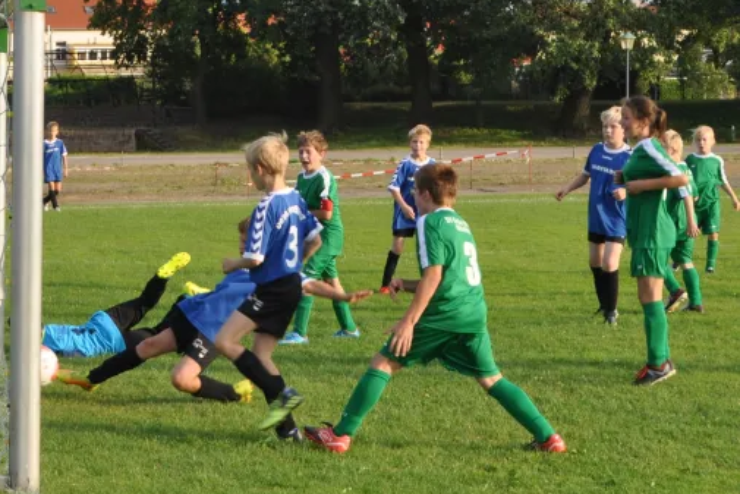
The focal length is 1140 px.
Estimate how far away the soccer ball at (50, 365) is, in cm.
687.1
